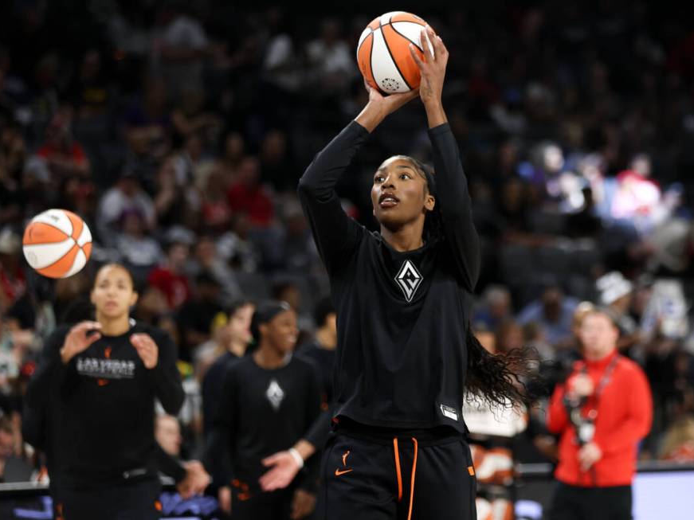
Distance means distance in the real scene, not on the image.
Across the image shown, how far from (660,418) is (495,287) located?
497cm

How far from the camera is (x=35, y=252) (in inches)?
492

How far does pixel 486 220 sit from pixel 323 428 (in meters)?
16.0

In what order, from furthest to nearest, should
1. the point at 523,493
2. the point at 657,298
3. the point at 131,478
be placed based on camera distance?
the point at 657,298
the point at 523,493
the point at 131,478

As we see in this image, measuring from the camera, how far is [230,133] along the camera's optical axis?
2939 centimetres

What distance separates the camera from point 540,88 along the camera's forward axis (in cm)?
3640

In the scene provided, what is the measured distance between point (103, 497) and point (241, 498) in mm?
2433

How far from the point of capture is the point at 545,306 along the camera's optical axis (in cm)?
2561

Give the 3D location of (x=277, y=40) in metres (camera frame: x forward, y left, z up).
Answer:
(31.80, 0.96, 3.03)

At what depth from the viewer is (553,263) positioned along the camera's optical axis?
29185mm

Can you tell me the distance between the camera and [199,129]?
93.1 feet

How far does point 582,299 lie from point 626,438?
43.5 ft

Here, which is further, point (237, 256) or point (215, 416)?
point (237, 256)

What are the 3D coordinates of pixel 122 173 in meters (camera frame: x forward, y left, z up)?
(25.44, 2.48, 0.95)

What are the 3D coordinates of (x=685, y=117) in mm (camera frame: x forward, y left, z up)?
(37870, -5560, 2342)

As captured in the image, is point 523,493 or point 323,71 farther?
point 323,71

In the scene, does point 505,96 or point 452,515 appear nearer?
point 452,515

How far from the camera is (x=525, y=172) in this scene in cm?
3256

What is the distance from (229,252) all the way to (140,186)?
1354mm

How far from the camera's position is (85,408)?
11.5m

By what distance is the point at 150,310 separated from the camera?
19.8 meters

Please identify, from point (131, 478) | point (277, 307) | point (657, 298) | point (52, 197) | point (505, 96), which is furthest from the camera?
point (505, 96)

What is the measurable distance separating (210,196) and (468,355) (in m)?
17.6
